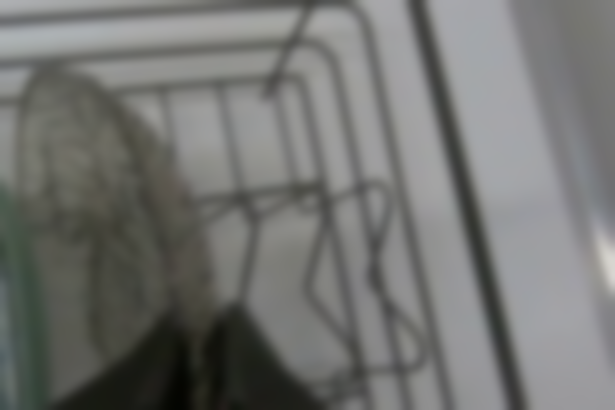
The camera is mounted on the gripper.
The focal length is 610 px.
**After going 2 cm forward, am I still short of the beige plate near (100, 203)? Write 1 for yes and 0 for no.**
1

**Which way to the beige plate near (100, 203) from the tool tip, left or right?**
left

